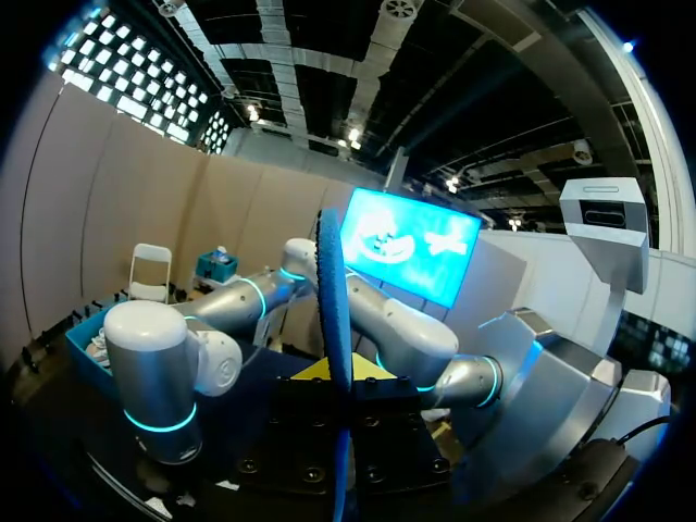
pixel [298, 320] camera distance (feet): 7.6
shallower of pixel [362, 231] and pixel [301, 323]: pixel [362, 231]
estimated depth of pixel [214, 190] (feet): 7.5
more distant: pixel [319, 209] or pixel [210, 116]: pixel [210, 116]
